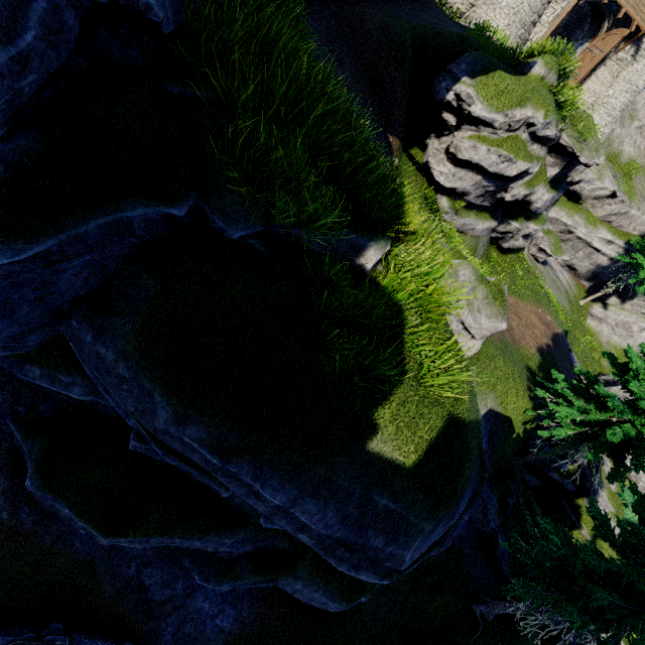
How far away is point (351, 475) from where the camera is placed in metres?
3.84

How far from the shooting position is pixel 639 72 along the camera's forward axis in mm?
20812

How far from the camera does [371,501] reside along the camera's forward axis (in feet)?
12.6

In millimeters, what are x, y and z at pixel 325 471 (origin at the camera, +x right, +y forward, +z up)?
(30, 3791, -1747)

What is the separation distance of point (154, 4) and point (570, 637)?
15.8 meters

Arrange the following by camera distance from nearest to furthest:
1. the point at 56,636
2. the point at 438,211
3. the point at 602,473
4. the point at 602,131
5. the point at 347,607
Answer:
the point at 56,636
the point at 347,607
the point at 438,211
the point at 602,473
the point at 602,131

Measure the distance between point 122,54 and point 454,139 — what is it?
520 inches

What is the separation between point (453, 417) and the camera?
4.80 meters

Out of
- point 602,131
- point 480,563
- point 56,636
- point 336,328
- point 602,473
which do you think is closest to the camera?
point 336,328

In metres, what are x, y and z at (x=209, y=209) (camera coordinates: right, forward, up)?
(-1.43, 4.08, 1.43)

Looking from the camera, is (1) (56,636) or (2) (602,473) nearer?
(1) (56,636)

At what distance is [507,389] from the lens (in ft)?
44.2

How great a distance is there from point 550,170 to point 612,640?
18.4m

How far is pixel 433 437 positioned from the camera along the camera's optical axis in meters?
4.34

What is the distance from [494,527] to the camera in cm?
1250

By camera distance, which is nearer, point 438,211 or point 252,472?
point 252,472

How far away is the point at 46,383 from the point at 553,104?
1949cm

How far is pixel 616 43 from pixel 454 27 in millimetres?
12784

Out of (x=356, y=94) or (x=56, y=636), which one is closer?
(x=56, y=636)

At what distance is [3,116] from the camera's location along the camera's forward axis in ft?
8.54

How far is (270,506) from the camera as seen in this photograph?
391 centimetres

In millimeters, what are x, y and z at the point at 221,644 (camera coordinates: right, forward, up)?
(-2763, 8797, -8783)

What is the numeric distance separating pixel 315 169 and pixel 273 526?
6.39m
